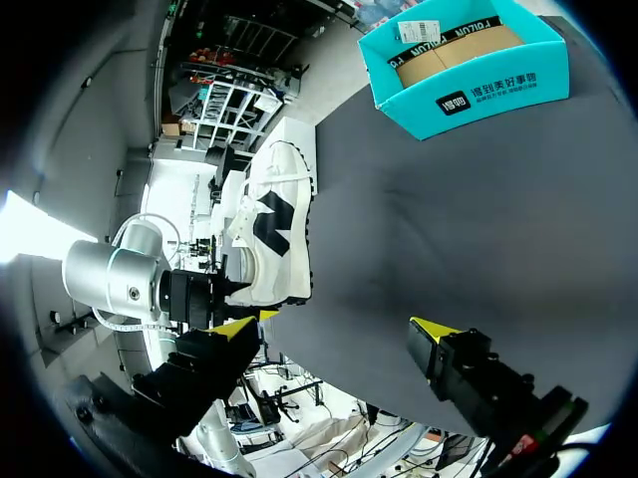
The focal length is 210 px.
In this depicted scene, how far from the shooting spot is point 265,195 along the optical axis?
307 millimetres

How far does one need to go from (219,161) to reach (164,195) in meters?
1.525

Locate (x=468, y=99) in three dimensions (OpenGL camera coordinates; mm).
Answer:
(235, 257, -243)

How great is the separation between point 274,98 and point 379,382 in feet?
12.310

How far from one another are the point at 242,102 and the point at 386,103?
4.081m

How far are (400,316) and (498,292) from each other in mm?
228

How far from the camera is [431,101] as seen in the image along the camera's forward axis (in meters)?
0.272

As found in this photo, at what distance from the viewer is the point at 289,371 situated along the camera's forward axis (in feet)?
6.045

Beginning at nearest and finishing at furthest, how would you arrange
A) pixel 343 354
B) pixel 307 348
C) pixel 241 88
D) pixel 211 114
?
pixel 343 354, pixel 307 348, pixel 241 88, pixel 211 114

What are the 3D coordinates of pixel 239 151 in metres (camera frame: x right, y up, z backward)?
(-1.816, 1.800, -3.456)

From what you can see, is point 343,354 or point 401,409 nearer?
point 401,409

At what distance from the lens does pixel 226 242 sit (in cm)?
203.5

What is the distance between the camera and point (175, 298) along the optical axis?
214 millimetres

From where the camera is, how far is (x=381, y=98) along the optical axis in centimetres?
32.1

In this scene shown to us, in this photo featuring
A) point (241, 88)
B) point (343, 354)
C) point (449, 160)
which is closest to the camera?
point (449, 160)

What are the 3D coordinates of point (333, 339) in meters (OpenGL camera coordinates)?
(-0.002, -0.298, -0.617)

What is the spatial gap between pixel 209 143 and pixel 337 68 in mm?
3707

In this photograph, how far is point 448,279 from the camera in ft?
1.179

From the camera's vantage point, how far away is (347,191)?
23.39 inches

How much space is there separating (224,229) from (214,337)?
8.032 feet

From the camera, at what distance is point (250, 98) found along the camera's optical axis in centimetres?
271.8

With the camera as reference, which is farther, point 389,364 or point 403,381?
point 389,364
